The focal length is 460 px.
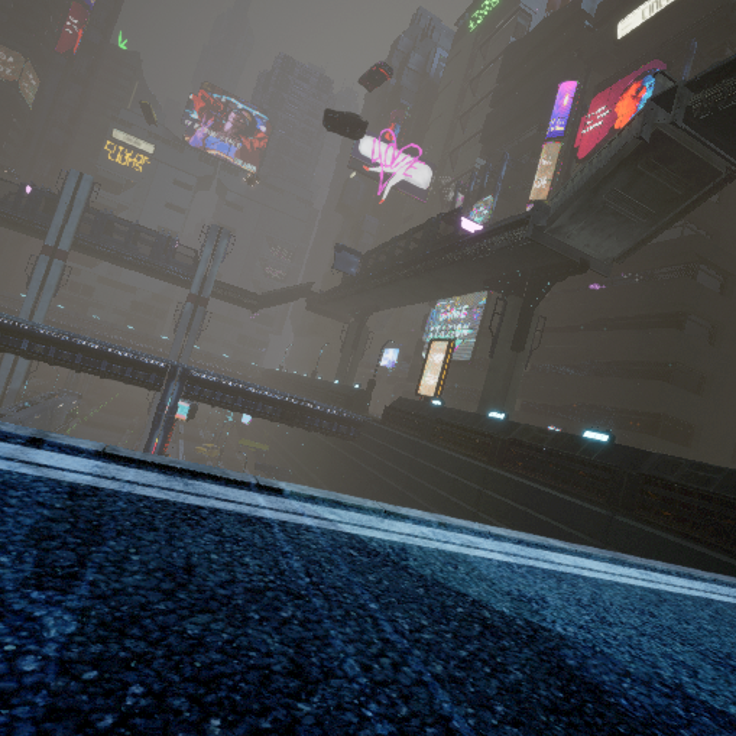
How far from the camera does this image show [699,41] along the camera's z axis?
2993cm

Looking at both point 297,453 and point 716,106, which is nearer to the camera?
point 716,106

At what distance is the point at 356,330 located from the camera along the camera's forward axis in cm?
5035

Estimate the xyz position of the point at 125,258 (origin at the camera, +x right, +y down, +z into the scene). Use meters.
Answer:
(-25.85, -11.73, 47.93)

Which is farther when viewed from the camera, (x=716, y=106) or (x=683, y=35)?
(x=683, y=35)

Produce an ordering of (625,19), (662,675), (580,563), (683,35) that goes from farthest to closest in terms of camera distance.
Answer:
(625,19) → (683,35) → (580,563) → (662,675)

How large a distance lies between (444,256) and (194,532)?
97.3ft

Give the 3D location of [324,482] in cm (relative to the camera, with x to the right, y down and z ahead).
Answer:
(-349, 893, 3651)

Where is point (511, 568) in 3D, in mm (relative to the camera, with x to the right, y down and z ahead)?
(1133, 1595, 3766)

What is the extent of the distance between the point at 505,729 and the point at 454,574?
1.55 metres

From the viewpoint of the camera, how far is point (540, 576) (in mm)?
3814

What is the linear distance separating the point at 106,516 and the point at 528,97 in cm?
5456

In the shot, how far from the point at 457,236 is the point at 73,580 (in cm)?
3002

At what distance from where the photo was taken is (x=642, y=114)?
1793 centimetres

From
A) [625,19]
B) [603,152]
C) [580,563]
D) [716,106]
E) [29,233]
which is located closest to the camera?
[580,563]

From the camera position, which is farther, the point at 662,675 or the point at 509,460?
the point at 509,460

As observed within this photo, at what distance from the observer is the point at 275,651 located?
1665 millimetres

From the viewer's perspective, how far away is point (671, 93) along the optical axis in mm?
17293

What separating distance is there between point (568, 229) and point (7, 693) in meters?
24.9

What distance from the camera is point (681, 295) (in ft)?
85.2

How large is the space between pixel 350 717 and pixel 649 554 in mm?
14386

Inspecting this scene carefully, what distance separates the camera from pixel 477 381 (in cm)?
4149

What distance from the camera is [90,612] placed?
1552 mm
